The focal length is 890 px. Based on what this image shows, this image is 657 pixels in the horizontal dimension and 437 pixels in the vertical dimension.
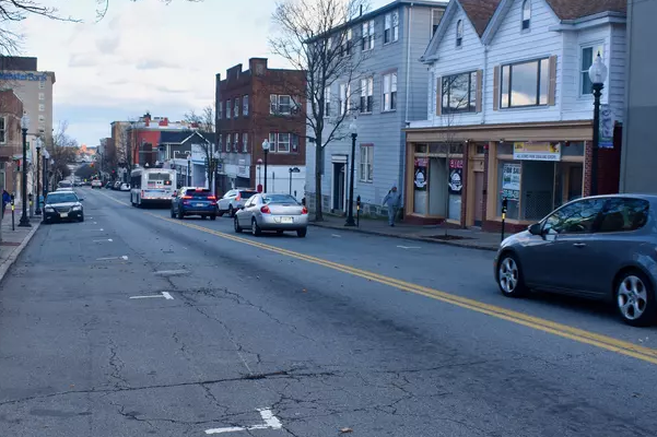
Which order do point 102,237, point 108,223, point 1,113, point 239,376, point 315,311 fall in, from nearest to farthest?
point 239,376, point 315,311, point 102,237, point 108,223, point 1,113

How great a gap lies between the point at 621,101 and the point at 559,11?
357 cm

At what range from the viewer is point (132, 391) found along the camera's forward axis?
26.2 feet

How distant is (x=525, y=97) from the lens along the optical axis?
3068cm

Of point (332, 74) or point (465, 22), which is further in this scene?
point (332, 74)

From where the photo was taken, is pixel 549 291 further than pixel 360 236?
No

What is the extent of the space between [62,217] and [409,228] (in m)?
17.0

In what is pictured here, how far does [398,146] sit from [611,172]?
1424 centimetres

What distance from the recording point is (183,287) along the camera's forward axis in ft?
51.0

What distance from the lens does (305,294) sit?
14.5 meters

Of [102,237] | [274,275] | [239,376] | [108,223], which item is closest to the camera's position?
[239,376]

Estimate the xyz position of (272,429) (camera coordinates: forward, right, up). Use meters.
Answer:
(6.75, -0.42, -1.61)

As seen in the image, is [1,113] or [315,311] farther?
[1,113]

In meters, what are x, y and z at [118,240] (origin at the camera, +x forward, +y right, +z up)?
(27.94, -6.63, -0.71)

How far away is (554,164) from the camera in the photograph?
29.9 m

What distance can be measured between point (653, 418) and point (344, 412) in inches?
94.6

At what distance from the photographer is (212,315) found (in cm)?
1242

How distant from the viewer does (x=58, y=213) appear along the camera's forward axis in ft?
137

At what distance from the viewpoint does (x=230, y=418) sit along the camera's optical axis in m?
7.06

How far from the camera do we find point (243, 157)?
69.1 metres

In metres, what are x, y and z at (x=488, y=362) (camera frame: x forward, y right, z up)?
(9.15, 1.63, -1.47)

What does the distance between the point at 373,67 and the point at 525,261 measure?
100 ft

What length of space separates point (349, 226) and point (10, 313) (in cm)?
2509
